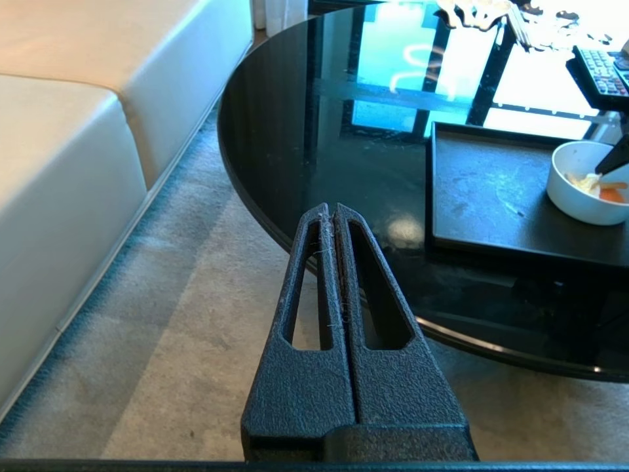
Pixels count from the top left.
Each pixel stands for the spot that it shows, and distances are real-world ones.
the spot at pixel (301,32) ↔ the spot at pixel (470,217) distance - 58.5 centimeters.
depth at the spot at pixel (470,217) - 52.6 centimeters.
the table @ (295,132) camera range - 65.2 centimeters.
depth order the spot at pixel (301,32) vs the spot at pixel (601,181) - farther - The spot at pixel (301,32).
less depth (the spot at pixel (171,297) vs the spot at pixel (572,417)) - The spot at pixel (572,417).
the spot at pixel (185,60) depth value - 105.8 centimeters.
